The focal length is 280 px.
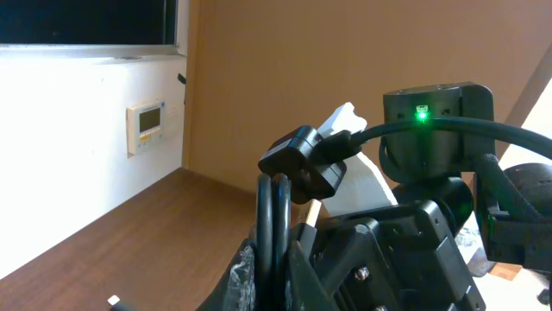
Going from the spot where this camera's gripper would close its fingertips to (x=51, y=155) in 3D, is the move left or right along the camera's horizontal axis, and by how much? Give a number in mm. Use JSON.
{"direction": "left", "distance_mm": 433}

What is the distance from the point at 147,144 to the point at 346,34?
1.957 ft

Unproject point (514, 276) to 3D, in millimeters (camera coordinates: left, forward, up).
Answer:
(-1550, 1807, -780)

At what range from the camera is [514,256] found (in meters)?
0.176

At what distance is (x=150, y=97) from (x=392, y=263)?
0.745 m

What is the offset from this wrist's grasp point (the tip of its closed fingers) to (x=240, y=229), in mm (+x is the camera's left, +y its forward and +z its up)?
(97, 656, -162)

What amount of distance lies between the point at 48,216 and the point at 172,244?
25.2cm

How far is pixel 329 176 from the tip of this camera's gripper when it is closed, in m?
0.079

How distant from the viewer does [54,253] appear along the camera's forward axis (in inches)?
22.74

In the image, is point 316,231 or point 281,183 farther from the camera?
point 316,231

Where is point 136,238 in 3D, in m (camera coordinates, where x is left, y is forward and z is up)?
(0.329, 0.655, -0.194)

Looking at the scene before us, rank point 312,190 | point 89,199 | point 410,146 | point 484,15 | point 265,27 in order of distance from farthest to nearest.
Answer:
point 265,27
point 89,199
point 484,15
point 410,146
point 312,190

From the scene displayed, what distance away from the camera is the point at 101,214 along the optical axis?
698mm

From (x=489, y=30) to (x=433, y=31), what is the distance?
0.349 feet

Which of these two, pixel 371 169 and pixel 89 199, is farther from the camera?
pixel 89 199

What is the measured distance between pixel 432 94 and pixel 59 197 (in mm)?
686

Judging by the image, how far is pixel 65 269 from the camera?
0.550 m

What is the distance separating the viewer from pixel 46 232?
56.7 centimetres

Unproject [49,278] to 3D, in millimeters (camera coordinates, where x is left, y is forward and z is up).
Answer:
(432, 527, -233)

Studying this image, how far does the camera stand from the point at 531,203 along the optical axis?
0.174 metres

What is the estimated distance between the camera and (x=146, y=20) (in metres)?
0.757

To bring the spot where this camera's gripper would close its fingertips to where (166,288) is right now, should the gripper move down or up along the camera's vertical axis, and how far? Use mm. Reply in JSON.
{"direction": "down", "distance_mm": 230}

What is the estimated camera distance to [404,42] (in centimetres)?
64.6

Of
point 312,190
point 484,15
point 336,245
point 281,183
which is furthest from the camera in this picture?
point 484,15

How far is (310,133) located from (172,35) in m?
0.842

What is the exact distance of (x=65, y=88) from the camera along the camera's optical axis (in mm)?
523
